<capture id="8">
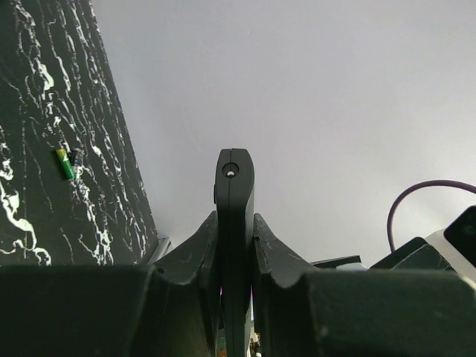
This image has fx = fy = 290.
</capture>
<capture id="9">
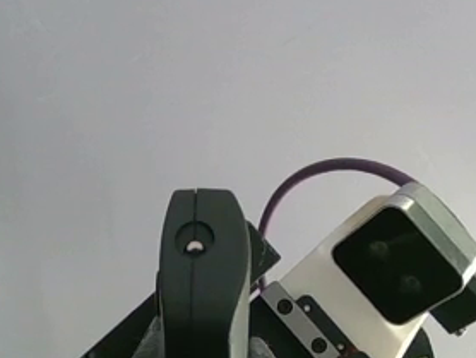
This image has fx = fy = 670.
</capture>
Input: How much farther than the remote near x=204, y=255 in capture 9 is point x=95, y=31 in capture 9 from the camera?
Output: 58.4 cm.
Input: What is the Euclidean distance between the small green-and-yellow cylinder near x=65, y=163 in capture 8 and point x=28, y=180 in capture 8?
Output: Close to 6.9 cm.
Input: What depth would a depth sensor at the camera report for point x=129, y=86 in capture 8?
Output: Around 72.2 cm.
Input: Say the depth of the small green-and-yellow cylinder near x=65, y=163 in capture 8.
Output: Maybe 39.3 cm.
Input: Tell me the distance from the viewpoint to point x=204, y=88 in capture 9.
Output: I'd estimate 71.7 cm.
